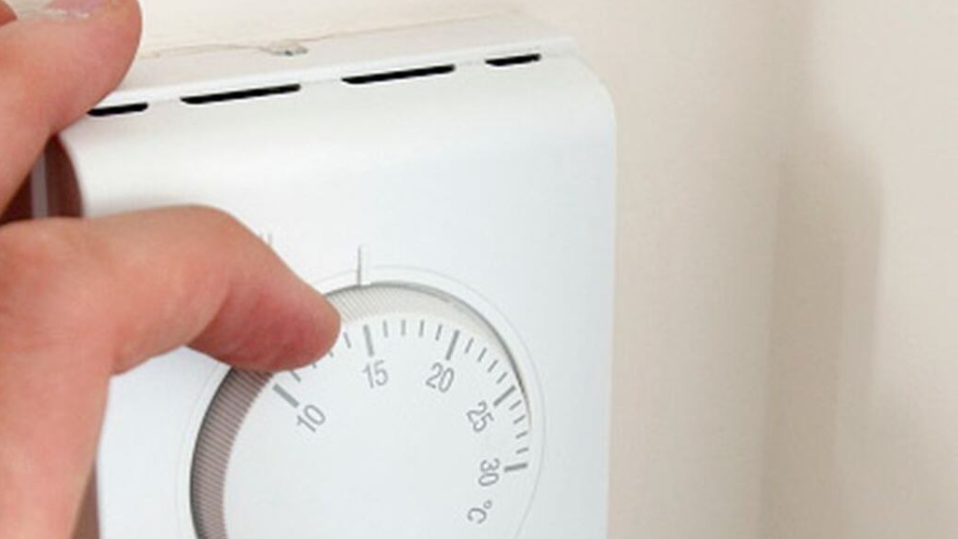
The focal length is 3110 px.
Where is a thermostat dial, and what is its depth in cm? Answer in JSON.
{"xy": [368, 469], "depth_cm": 43.1}
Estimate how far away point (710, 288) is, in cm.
48.3
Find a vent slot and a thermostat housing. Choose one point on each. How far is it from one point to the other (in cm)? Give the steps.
Vent slot: at (239, 94), depth ≈ 42.3 cm
Thermostat housing: at (413, 285), depth ≈ 43.2 cm
Difference in the image plane ≈ 3.5 cm
Depth difference = 43.2 − 42.3 = 0.9 cm
Distance = √(difference in the image plane² + depth difference²) = √(3.5² + 0.9²) = 3.6 cm
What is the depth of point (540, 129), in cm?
43.2
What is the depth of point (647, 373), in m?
0.483
